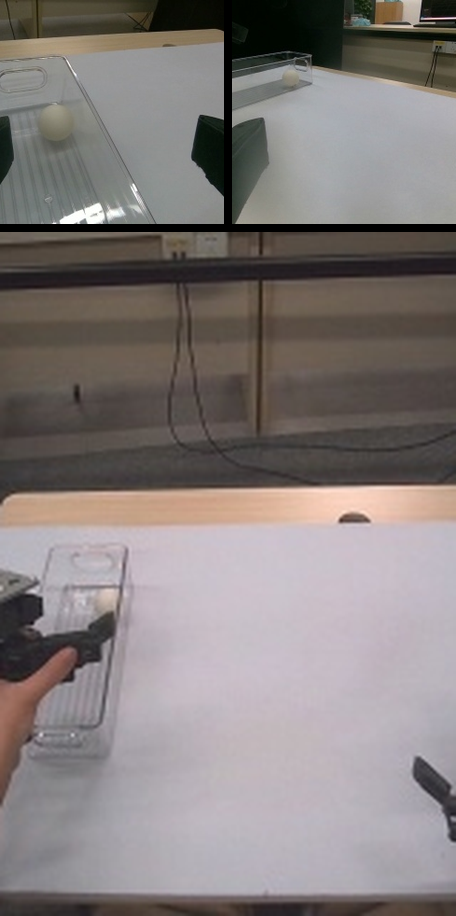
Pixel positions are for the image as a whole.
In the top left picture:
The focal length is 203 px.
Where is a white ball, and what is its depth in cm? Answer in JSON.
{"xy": [56, 122], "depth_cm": 22.0}
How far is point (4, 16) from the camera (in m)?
1.294
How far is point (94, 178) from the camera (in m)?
0.214
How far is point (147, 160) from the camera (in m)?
0.238
